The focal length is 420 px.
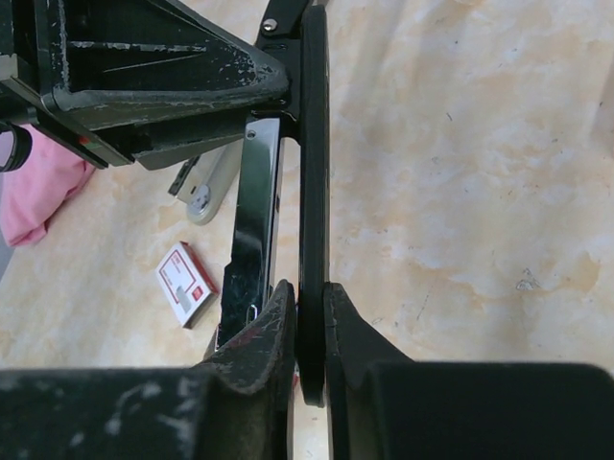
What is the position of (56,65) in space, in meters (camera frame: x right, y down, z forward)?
(-0.087, -0.057, 0.147)

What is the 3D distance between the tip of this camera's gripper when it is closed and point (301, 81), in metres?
0.081

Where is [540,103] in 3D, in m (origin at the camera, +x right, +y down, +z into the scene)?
(0.136, -0.073, 0.234)

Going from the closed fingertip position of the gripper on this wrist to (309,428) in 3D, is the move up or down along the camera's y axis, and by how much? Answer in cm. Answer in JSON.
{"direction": "down", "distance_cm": 10.1}

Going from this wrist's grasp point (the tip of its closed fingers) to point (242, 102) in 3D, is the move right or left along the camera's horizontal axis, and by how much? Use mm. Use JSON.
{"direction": "left", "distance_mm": 29}

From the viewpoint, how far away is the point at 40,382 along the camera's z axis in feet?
0.111

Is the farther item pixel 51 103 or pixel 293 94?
pixel 293 94

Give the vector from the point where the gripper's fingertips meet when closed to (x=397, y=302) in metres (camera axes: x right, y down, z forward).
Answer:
(0.051, 0.022, 0.098)

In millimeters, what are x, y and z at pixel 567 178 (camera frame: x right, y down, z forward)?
(139, -27, 213)

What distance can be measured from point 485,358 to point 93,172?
51.0 cm

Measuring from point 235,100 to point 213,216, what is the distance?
22.0 centimetres

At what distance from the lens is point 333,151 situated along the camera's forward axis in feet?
1.030

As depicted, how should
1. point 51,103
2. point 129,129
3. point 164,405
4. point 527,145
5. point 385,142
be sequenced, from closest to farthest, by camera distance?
point 164,405 < point 51,103 < point 129,129 < point 527,145 < point 385,142

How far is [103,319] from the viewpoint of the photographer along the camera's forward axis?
0.422 m

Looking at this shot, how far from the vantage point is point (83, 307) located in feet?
1.474

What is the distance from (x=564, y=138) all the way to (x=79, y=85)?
0.766ft

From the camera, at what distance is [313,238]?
13.7 centimetres

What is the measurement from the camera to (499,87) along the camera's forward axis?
252 millimetres

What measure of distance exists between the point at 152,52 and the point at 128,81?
1.5cm

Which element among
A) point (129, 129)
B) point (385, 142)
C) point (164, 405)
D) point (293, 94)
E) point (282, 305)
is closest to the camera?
point (164, 405)

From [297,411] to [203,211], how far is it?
192 millimetres

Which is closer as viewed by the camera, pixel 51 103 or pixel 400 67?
pixel 51 103

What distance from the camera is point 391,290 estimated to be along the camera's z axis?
25.1cm

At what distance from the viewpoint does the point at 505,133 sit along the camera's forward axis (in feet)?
0.789

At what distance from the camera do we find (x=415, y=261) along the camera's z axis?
0.248 meters

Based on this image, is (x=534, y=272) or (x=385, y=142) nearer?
(x=534, y=272)

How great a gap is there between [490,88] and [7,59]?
245mm
